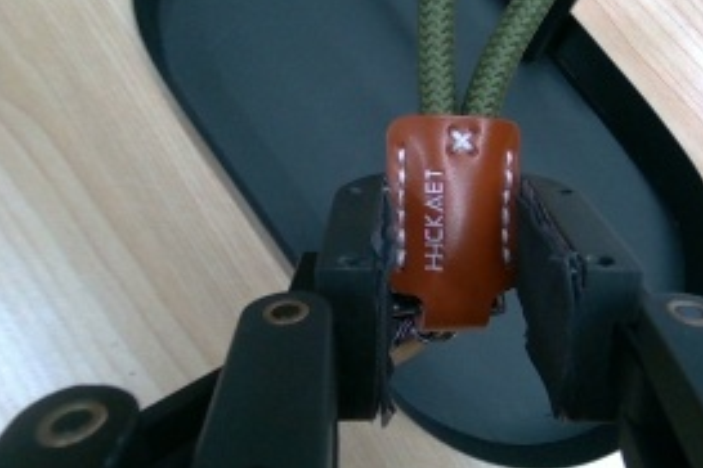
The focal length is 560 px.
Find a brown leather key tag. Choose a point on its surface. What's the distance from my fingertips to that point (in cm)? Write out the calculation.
Where the fingertips would meet: at (450, 222), depth ≈ 11.2 cm
Brown leather key tag: at (454, 153), depth ≈ 8.5 cm
Ahead = object depth - fingertip depth = 8.5 - 11.2 = -2.7 cm
Right of the fingertips ≈ -0.1 cm
Down from the fingertips ≈ -1.2 cm
Straight-line distance = sqrt(ahead^2 + right^2 + down^2) = sqrt((-2.7)^2 + (-0.1)^2 + (-1.2)^2) = 3.0 cm
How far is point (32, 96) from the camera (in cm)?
24.5
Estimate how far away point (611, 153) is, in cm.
25.3
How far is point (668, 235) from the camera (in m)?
0.245
